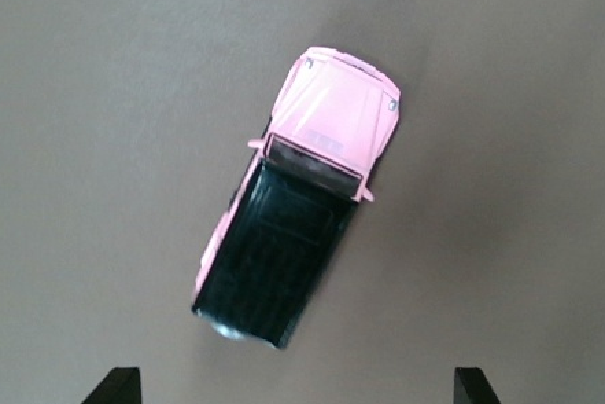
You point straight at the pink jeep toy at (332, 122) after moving 10 millimetres right and 80 millimetres up.
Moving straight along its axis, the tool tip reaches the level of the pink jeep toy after 64 millimetres.
